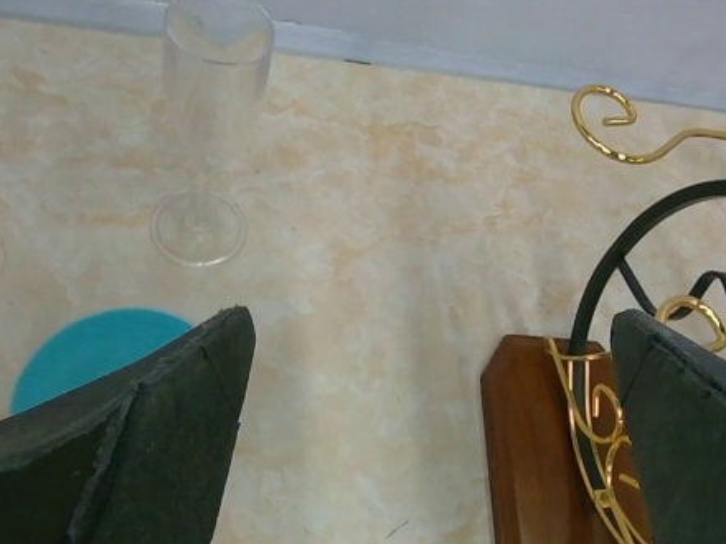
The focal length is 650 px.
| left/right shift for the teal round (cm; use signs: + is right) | -16.9 |
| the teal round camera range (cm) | 32.8 |
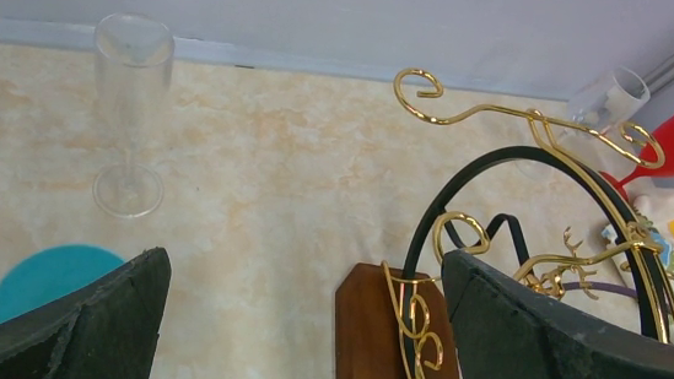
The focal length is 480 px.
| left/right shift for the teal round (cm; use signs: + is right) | -15.8 |
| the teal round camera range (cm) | 30.1 |
